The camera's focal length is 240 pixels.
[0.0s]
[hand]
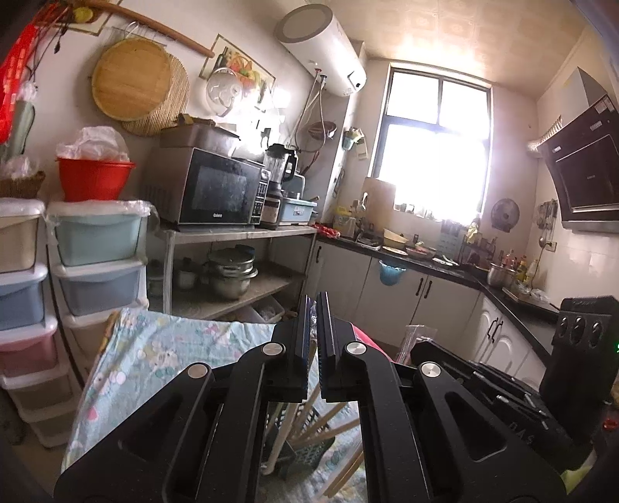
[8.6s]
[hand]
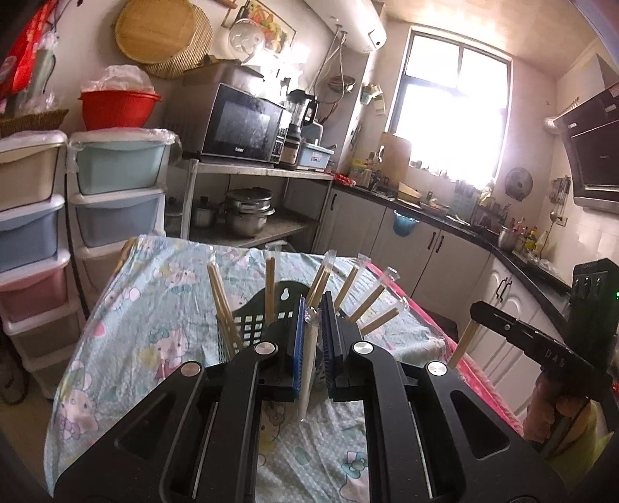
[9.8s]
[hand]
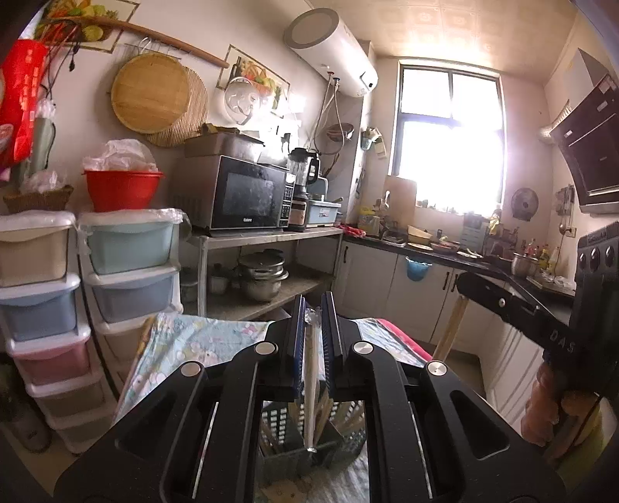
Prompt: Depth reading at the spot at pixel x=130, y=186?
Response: 20 inches

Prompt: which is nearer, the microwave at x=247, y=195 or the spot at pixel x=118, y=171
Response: the spot at pixel x=118, y=171

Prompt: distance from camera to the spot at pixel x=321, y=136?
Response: 72 inches

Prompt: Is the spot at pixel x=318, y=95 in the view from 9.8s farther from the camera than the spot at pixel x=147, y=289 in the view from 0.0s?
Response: yes

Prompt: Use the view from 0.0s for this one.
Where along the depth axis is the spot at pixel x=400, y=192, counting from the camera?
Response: 81 inches

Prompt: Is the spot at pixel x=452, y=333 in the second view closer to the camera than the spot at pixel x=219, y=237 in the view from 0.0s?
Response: no

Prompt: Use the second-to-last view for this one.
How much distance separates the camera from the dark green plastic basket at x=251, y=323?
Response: 11 inches

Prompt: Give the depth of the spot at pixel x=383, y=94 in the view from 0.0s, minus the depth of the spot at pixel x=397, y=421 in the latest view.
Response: 74 inches

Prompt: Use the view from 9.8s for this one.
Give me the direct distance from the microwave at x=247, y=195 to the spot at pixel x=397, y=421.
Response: 36 inches

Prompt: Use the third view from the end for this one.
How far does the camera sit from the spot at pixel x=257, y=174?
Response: 39 inches

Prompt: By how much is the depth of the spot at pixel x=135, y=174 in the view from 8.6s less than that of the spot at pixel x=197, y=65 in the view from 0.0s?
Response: 11 inches

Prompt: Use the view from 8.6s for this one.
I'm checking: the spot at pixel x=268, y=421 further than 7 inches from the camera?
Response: yes

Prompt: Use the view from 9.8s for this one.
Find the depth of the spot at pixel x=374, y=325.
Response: 31 inches

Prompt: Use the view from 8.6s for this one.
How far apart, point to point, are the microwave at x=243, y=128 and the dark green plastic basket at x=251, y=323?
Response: 31 inches

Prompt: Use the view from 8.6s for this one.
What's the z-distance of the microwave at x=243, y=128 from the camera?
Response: 32 inches

